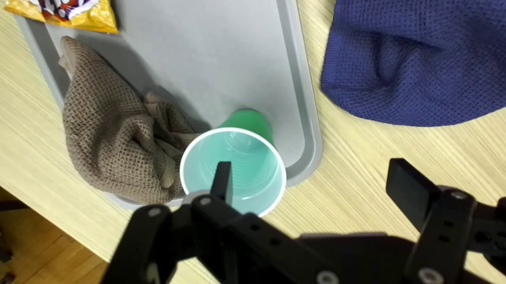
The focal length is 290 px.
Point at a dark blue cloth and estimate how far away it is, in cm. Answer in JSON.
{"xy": [415, 71], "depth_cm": 27.5}
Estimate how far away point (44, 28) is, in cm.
33.5
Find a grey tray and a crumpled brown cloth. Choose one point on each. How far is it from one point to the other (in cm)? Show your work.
Grey tray: at (221, 51), depth ≈ 32.7 cm
Crumpled brown cloth: at (115, 134), depth ≈ 30.5 cm
Offset across the image ≈ 14.5 cm
Depth offset = 32.7 − 30.5 = 2.2 cm
Total distance = √(offset across the image² + depth offset²) = √(14.5² + 2.2²) = 14.7 cm
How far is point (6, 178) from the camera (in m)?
0.43
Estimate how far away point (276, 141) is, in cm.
36.1
